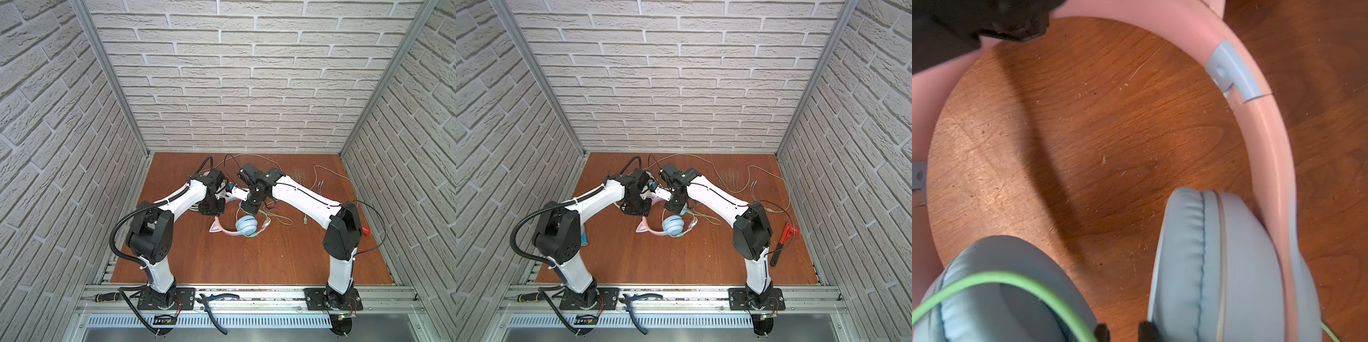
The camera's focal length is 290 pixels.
### Guess how far the white headphones at 1255,292 is from the lens. A rough figure will do.
It's roughly 10 cm from the lens.

### For the next grasp on the white headphones at 1255,292, shift left or shift right?
It's right for the white headphones at 1255,292.

